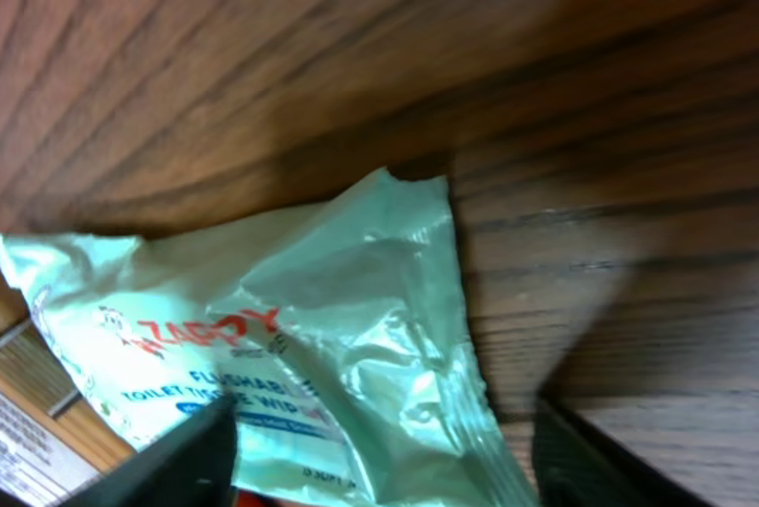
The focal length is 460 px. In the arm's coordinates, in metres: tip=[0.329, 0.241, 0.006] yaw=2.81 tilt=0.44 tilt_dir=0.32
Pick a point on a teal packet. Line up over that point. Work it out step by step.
Teal packet: at (291, 307)
Spot straight below the gripper: (382, 422)
Offset right in the image ≈ -0.015 m
Offset up in the image ≈ 0.032 m
Image right, in the arm's axes = (cos(yaw), sin(yaw)) = (cos(2.81), sin(2.81)) = (-0.946, 0.326)
Image up, in the arm's axes = (-sin(yaw), cos(yaw)) = (-0.326, -0.946)
Move = offset right * image right + offset up * image up = -0.015 * (-0.946, 0.326) + 0.032 * (-0.326, -0.946) = (0.004, -0.035) m
New position = tip + move = (0.329, 0.241) + (0.004, -0.035) = (0.333, 0.206) m
Length of the move = sqrt(0.004^2 + (-0.035)^2) = 0.035 m
Already lined up (within 0.02 m)? 0.035 >= 0.02, so no
